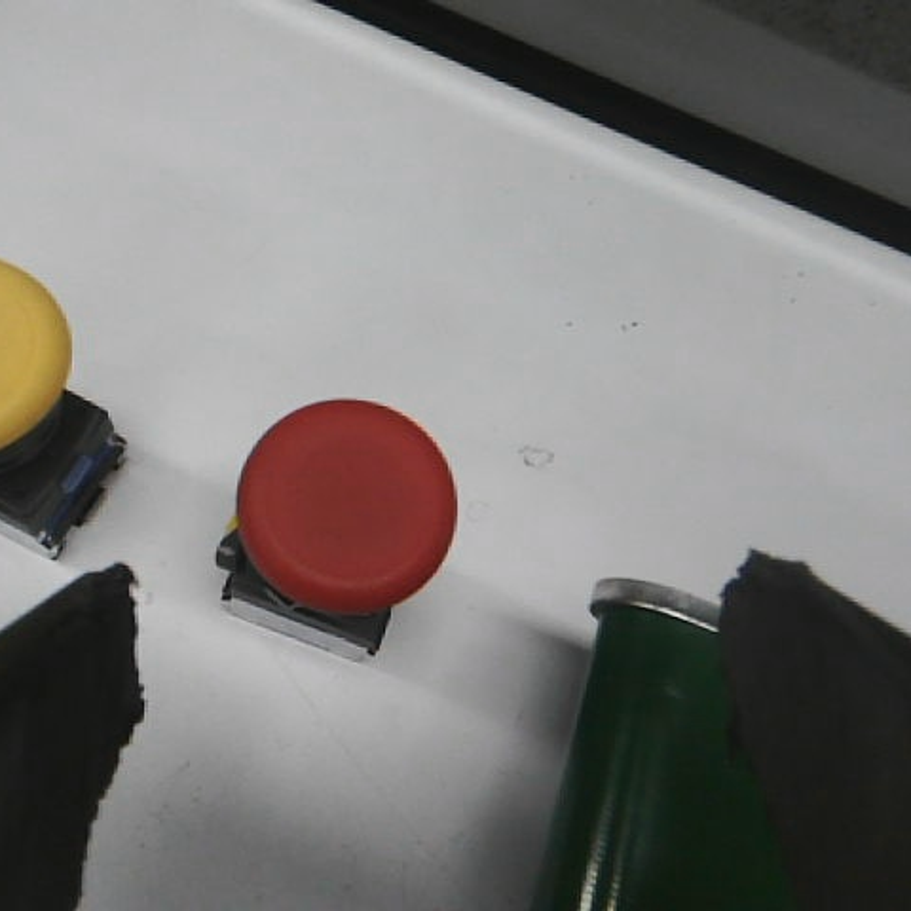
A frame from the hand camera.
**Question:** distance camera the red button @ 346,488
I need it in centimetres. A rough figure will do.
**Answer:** 16 cm

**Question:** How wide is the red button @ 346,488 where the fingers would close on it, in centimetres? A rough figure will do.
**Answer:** 4 cm

